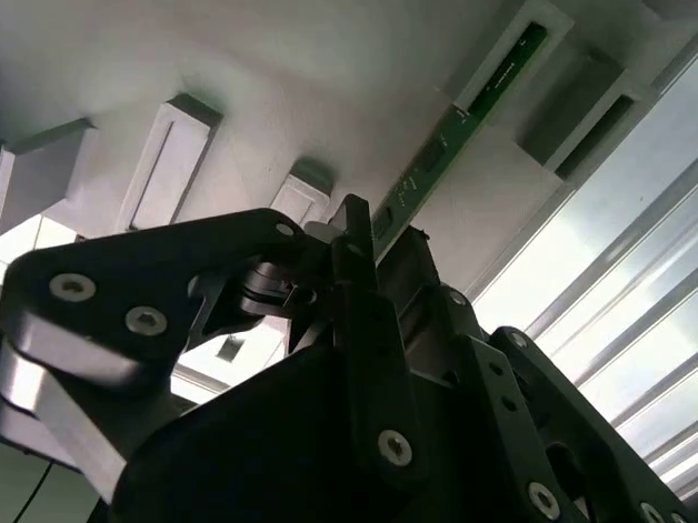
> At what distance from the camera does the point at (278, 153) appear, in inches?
6.4 inches
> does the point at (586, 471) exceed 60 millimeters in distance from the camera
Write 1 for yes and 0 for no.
1
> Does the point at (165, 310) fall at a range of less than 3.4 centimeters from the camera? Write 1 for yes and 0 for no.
0
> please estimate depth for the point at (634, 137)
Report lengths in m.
0.164 meters
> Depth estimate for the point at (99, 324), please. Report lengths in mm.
67 millimeters
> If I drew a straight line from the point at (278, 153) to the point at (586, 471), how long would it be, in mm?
134 millimeters
